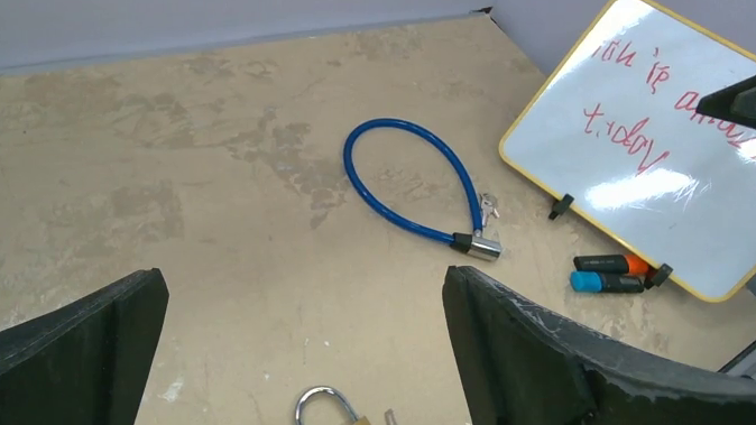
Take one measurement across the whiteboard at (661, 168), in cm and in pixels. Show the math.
True size ≈ 28.1 cm
Edge pixels: (612, 238), (745, 50)
Apparent size = √((745 − 612)² + (238 − 50)²) = 230 px
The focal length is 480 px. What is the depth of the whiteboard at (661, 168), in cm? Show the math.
Depth = focal length × true size / apparent size = 480 × 28.1 / 230 = 58.6 cm
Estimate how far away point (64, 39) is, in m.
0.640
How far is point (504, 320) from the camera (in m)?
0.107
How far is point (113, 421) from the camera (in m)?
0.113
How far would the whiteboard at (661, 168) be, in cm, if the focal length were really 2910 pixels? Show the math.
Depth = focal length × true size / apparent size = 2910 × 28.1 / 230 = 355.5 cm
